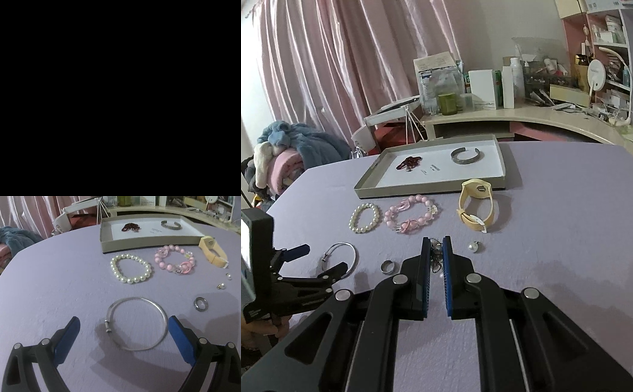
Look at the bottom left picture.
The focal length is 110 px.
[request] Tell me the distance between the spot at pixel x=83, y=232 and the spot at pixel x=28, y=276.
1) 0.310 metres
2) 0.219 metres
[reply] 2
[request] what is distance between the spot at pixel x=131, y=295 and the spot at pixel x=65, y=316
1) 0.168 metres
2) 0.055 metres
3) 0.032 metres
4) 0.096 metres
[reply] 4
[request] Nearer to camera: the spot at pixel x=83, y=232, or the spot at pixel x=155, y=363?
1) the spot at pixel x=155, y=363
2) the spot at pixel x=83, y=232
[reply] 1
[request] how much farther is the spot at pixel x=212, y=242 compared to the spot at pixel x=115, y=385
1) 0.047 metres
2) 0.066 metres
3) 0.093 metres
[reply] 3
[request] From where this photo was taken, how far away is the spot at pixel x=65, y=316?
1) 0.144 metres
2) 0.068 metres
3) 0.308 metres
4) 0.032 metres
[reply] 1
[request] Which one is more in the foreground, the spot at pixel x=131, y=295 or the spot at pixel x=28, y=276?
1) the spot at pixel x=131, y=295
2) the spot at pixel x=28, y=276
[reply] 1
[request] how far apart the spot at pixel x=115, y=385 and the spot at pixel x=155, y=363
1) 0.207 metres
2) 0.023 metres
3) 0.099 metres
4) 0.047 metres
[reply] 4
